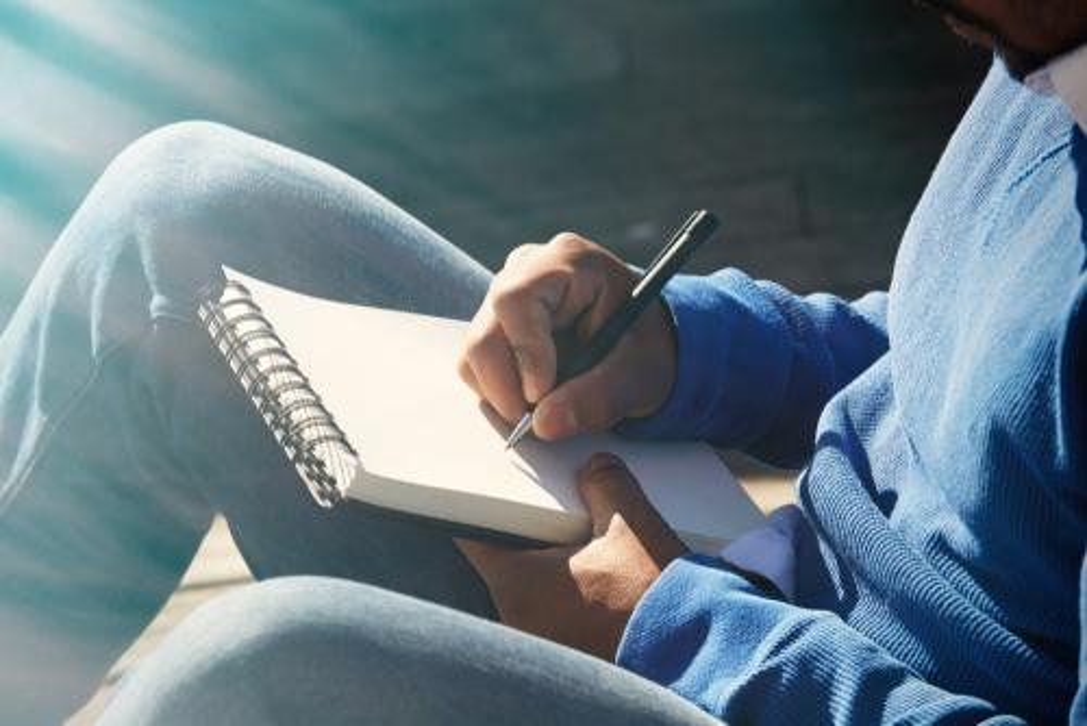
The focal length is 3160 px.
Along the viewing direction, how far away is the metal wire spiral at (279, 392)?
133 centimeters
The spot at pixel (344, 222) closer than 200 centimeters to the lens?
yes
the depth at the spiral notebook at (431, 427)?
137 centimeters
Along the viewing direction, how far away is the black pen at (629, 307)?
143 centimeters
